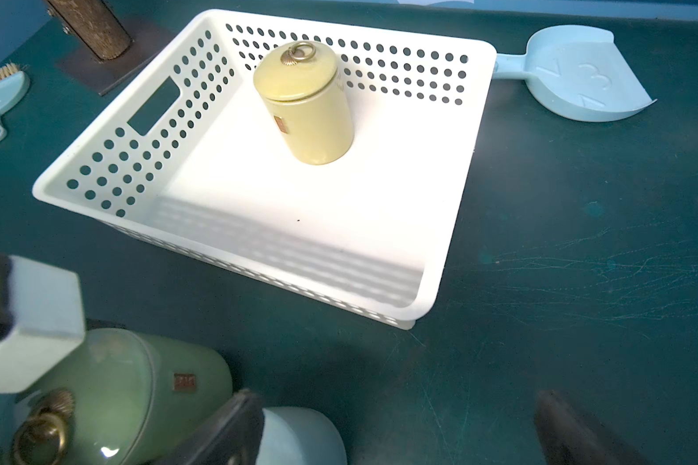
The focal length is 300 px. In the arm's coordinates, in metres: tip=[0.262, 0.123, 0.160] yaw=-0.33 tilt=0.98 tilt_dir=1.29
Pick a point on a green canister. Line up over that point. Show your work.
Green canister: pixel (120, 401)
Going straight down, the gripper lands at: (408, 423)
Error right in the picture: about -0.154 m
Error up in the picture: about 0.008 m
Picture right, in the arm's axes = (cos(yaw), sin(yaw)) = (cos(-0.33), sin(-0.33)) = (0.946, -0.324)
Picture up, in the arm's axes = (-sin(yaw), cos(yaw)) = (0.324, 0.946)
Move = error right * picture right + error up * picture up = -0.154 * (0.946, -0.324) + 0.008 * (0.324, 0.946) = (-0.143, 0.057) m
Target = tip + move = (0.262, 0.123) + (-0.143, 0.057) = (0.119, 0.180) m
Distance to move = sqrt((-0.143)^2 + 0.057^2) = 0.154 m
Lined up already (within 0.02 m)? 0.154 >= 0.02, so no
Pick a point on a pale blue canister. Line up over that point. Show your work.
Pale blue canister: pixel (290, 456)
Going straight down, the gripper lands at: (408, 423)
Error right in the picture: about -0.057 m
Error up in the picture: about -0.015 m
Picture right, in the arm's axes = (cos(yaw), sin(yaw)) = (cos(-0.33), sin(-0.33)) = (0.946, -0.324)
Picture up, in the arm's axes = (-sin(yaw), cos(yaw)) = (0.324, 0.946)
Move = error right * picture right + error up * picture up = -0.057 * (0.946, -0.324) + (-0.015) * (0.324, 0.946) = (-0.059, 0.004) m
Target = tip + move = (0.262, 0.123) + (-0.059, 0.004) = (0.203, 0.127) m
Distance to move = sqrt((-0.059)^2 + 0.004^2) = 0.059 m
Lined up already (within 0.02 m)? 0.059 >= 0.02, so no
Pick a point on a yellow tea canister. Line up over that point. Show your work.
Yellow tea canister: pixel (305, 104)
Going straight down, the gripper lands at: (408, 423)
Error right in the picture: about -0.086 m
Error up in the picture: about 0.236 m
Picture right, in the arm's axes = (cos(yaw), sin(yaw)) = (cos(-0.33), sin(-0.33)) = (0.946, -0.324)
Picture up, in the arm's axes = (-sin(yaw), cos(yaw)) = (0.324, 0.946)
Move = error right * picture right + error up * picture up = -0.086 * (0.946, -0.324) + 0.236 * (0.324, 0.946) = (-0.005, 0.251) m
Target = tip + move = (0.262, 0.123) + (-0.005, 0.251) = (0.257, 0.374) m
Distance to move = sqrt((-0.005)^2 + 0.251^2) = 0.251 m
Lined up already (within 0.02 m)? 0.251 >= 0.02, so no
